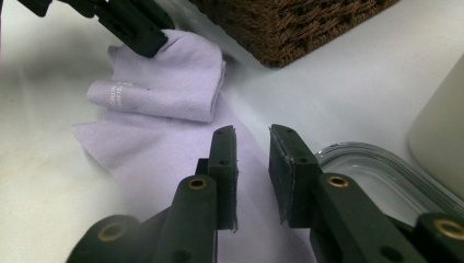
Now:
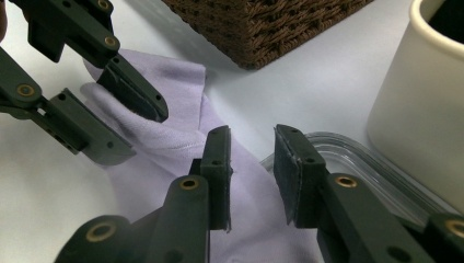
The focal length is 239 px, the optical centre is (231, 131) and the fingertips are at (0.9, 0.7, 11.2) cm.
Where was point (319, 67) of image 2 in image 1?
[350, 67]
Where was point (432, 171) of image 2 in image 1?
out of view
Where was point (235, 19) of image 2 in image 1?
[262, 10]
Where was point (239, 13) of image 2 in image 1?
[267, 4]
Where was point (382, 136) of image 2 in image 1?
[429, 151]
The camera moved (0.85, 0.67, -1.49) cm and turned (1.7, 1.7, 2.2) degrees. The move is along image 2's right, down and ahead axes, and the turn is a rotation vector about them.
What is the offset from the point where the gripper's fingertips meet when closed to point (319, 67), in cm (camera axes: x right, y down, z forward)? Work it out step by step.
Same point in image 1: (350, 67)
Lens distortion: small
Corrected for the turn = (350, 67) rotated by (-1.7, -1.7, -2.2) degrees = (338, 71)
Disparity in x = 338 − 319 = 19 px
Pixels from centre = 338 − 231 = 107 px
Depth = (focal length × move right − pixels from centre × move ahead) ÷ disparity = (239 × 0.85 − 107 × (-1.49)) ÷ 19 = (203.15 − (-159.43)) ÷ 19 = 362.58 ÷ 19 = 19.1 cm
Right of the camera = (x − centre x) × depth ÷ focal length = (319 − 231) × 19.1 ÷ 239 = 7.0 cm
Down from the camera = (y − centre y) × depth ÷ focal length = (67 − 131) × 19.1 ÷ 239 = -5.1 cm
From the fingertips = (right, down, depth) − fingertips = (7.0, -5.1, 19.1) − (0.9, 0.7, 11.2) = (6.1, -5.8, 7.9) cm
Would closing now pinch that exact spot? no
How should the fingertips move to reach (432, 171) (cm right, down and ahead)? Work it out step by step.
Same point in image 1: out of view, so can't triangulate
Estimated depth ≈ 10.9 cm
Right of the camera ≈ 9.3 cm
Down from the camera ≈ 1.9 cm
From the fingertips = (right, down, depth) − fingertips = (9.3, 1.9, 10.9) − (0.9, 0.7, 11.2) = (8.4, 1.2, -0.3) cm
Would closing now pinch that exact spot? no
